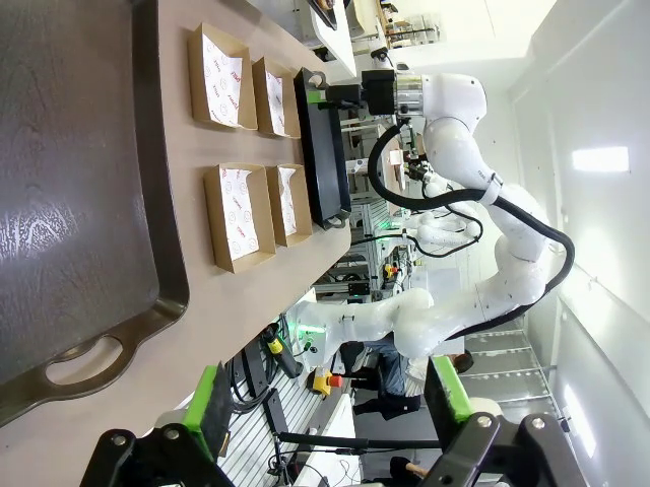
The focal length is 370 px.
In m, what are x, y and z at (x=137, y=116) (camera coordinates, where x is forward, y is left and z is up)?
(0.335, 0.196, 0.139)

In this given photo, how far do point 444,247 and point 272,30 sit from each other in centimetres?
217.1

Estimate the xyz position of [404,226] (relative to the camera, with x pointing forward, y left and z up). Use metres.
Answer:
(3.016, -0.671, 0.183)

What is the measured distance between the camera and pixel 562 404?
3283mm

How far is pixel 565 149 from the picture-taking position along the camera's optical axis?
297.6cm

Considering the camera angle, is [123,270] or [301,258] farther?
[301,258]

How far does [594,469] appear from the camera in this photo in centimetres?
222.2

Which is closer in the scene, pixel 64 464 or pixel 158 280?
pixel 64 464

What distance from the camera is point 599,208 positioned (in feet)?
8.019

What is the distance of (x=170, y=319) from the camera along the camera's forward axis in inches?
13.69

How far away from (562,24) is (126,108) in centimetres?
357.2

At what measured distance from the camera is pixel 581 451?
2544 mm

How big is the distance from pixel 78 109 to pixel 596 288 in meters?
3.539

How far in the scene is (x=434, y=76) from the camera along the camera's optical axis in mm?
619

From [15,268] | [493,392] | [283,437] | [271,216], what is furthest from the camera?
[493,392]

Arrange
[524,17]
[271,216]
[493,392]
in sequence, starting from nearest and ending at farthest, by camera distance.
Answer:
1. [271,216]
2. [524,17]
3. [493,392]

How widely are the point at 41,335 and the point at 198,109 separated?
0.338 m

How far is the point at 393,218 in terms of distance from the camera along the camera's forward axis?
10.358 feet

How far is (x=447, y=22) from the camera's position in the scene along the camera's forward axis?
12.380 ft

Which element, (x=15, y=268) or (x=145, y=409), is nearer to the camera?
(x=15, y=268)

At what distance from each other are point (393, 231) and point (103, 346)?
2.594 m

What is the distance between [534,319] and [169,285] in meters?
5.230

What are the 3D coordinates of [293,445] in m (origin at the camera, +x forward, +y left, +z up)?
(0.915, 0.087, -0.546)
